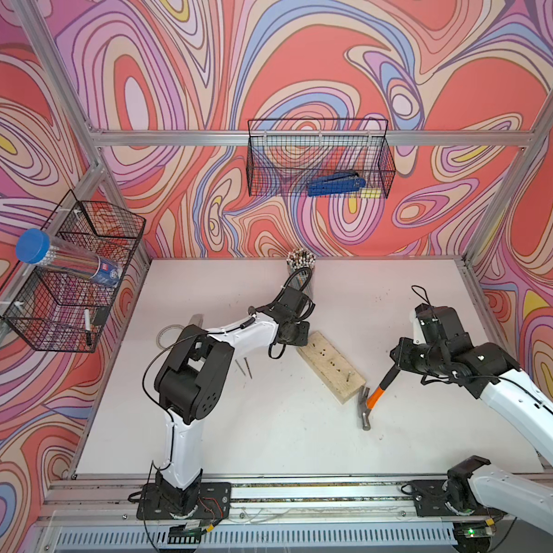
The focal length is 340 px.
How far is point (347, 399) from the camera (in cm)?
89.2
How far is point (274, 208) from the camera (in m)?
1.113
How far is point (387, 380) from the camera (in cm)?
79.2
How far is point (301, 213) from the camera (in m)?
1.135
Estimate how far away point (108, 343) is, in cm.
102.0
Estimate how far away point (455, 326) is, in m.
0.592
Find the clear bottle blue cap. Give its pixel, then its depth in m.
(34, 245), 0.630 m
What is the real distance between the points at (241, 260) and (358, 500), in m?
0.846
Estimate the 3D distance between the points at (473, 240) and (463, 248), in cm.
4.4
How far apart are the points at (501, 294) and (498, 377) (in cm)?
69.2
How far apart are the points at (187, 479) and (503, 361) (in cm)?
59.2
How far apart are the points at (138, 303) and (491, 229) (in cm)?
120.7
